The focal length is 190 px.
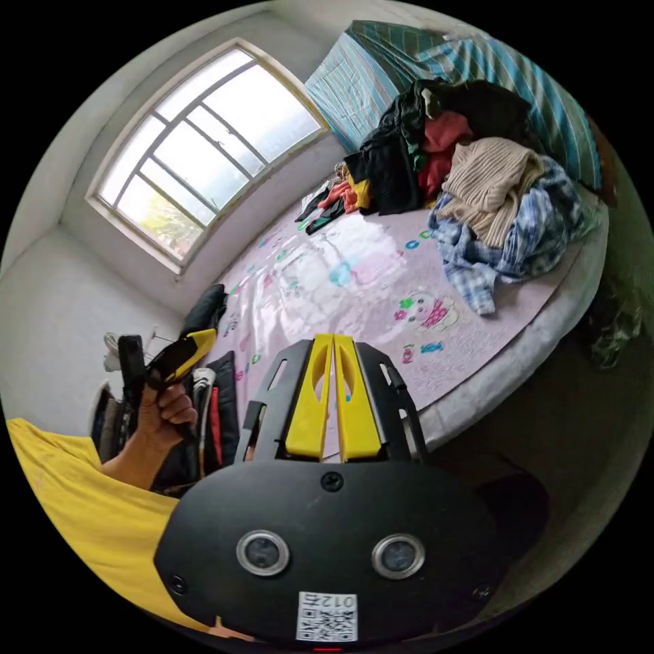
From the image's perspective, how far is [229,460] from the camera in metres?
0.441

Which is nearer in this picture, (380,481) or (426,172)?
(380,481)

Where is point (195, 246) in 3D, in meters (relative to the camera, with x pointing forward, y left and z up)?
(1.805, 1.572, 1.023)

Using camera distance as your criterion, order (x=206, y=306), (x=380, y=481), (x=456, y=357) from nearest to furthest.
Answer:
(x=380, y=481)
(x=456, y=357)
(x=206, y=306)

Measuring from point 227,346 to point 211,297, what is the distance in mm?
577

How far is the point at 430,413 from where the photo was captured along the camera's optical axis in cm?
27.8

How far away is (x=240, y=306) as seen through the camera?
104.3 centimetres

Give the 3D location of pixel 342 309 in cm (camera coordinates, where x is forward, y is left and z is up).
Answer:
(53.5, -3.9, 6.5)

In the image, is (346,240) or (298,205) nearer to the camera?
(346,240)

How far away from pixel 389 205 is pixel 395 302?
48.4 cm

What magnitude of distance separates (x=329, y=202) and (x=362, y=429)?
129.8cm

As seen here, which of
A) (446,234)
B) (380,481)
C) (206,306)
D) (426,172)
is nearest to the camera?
(380,481)

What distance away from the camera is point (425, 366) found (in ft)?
1.077

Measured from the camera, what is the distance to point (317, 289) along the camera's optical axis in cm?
66.4

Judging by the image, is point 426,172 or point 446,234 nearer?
point 446,234

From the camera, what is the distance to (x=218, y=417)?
55.0 centimetres

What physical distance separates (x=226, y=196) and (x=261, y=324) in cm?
193.6

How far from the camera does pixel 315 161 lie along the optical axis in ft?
5.059

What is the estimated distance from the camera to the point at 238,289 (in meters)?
1.256

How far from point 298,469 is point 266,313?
0.807 m

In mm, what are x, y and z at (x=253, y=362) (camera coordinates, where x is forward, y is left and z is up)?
(644, 269, -107)

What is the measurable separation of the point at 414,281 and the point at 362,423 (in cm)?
45.8

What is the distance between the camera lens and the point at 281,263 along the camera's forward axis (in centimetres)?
101.5
